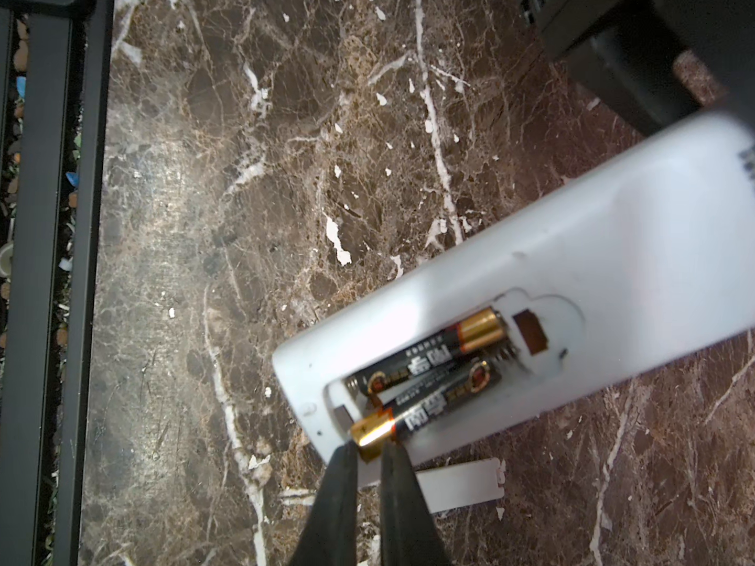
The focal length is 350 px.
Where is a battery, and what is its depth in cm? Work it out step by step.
Location: (480, 328)
Opposite edges: (357, 392), (501, 321)
Size in the image = sqrt((501 - 357)^2 + (392 - 321)^2) = 161 px
Real size: about 4.3 cm
Distance = focal length * real size / size in the image = 350 * 4.3 / 161 = 9.3 cm
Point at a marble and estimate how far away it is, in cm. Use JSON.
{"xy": [281, 141], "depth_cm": 22.3}
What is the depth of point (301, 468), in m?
0.217
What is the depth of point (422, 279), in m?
0.089
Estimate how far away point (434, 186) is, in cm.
24.0
